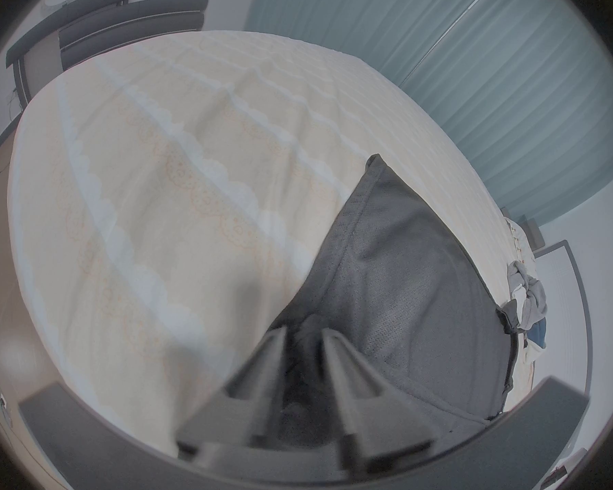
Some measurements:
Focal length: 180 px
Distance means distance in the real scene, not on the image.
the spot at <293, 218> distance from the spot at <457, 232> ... 0.288m
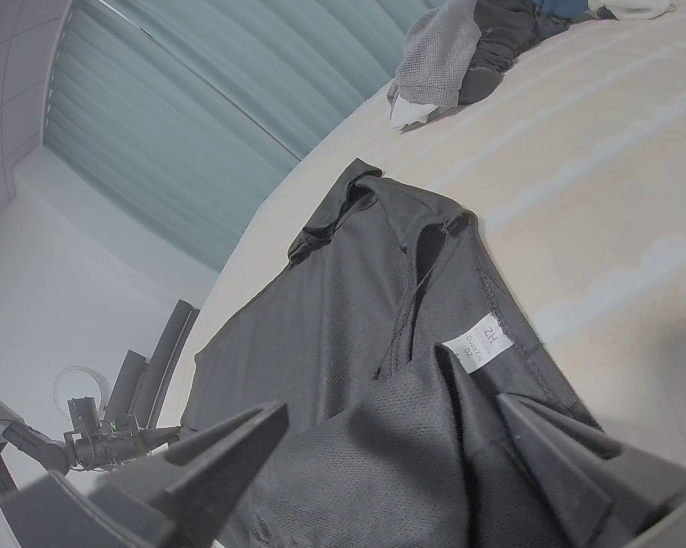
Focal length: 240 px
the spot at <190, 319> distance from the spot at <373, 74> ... 2.447m
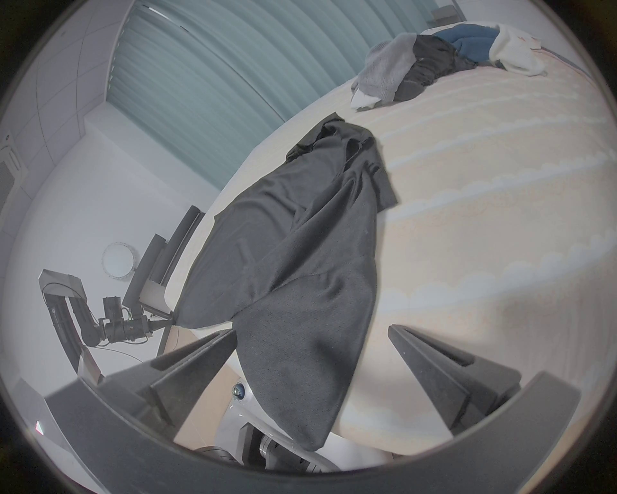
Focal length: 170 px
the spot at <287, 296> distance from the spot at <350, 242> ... 0.074m
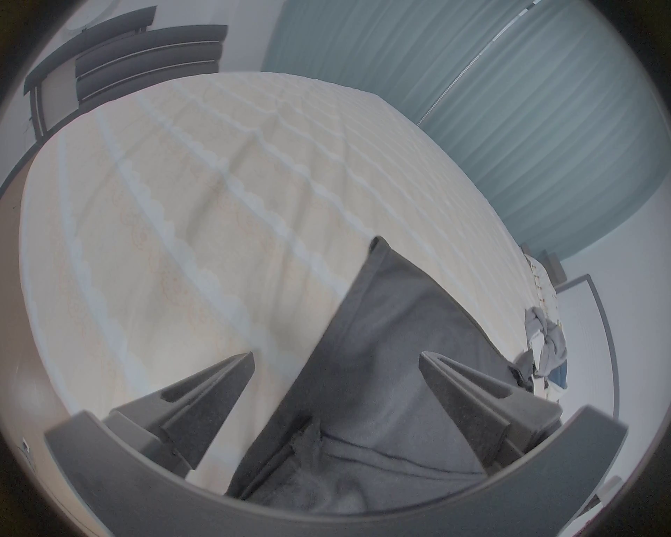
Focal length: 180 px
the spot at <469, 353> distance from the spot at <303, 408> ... 0.227m
